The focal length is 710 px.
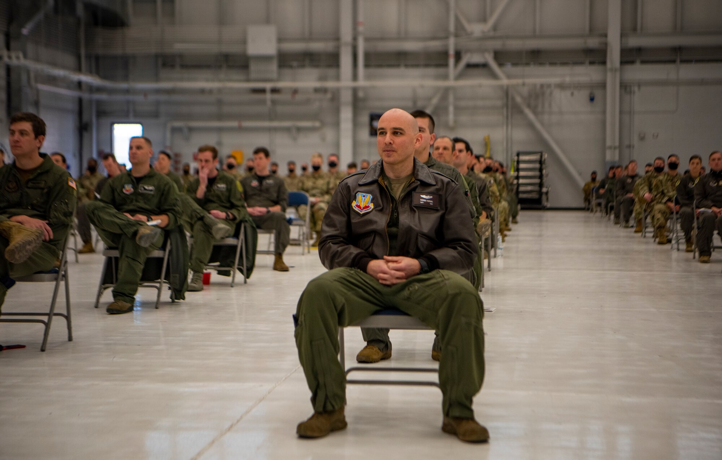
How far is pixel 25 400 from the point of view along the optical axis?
3184 millimetres

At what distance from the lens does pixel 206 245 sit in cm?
701

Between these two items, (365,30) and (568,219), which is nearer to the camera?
(568,219)

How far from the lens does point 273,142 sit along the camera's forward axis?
74.1 feet

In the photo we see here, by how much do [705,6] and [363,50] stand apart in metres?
10.5

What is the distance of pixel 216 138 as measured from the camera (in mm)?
22766

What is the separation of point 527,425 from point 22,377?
2508 mm

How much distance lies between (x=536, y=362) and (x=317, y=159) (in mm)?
10676

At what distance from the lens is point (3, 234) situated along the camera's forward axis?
4113 mm

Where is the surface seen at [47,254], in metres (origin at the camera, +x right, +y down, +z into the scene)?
(-1.90, 0.15, 4.29)

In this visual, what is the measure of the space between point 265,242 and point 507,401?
9952 mm

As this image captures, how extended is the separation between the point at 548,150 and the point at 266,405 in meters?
20.9

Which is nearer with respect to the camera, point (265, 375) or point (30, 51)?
point (265, 375)

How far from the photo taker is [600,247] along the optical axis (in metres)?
11.2

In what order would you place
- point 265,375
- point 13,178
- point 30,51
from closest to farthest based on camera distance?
point 265,375 < point 13,178 < point 30,51

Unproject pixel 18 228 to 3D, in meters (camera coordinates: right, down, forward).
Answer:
(-1.98, -0.01, 4.09)

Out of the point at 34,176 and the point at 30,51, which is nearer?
the point at 34,176

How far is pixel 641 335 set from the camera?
4688 mm

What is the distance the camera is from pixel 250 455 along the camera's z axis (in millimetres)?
2518

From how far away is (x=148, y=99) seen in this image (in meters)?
22.6

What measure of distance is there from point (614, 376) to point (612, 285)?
3.72 m

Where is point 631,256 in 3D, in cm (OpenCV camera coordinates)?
(381, 38, 993)

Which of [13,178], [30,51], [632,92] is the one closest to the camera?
[13,178]
